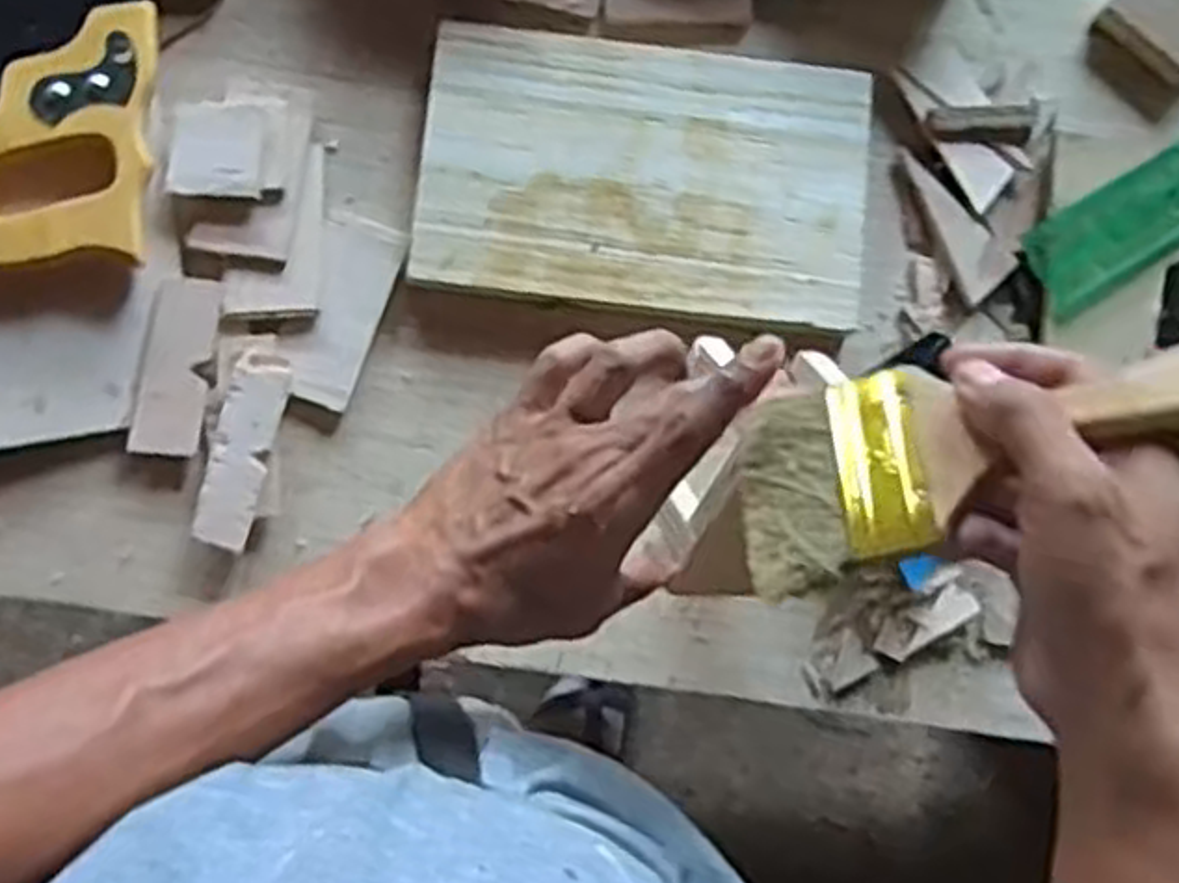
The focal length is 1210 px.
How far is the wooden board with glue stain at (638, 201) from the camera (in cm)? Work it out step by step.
Edge pixels: (418, 151), (867, 207)
Physical span ≈ 23.7 cm
Span in the image = √((867 − 418)² + (207 − 151)²) = 452 px
Distance = focal length × physical span ÷ span in the image = 1210 × 23.7 ÷ 452 = 63.4 cm
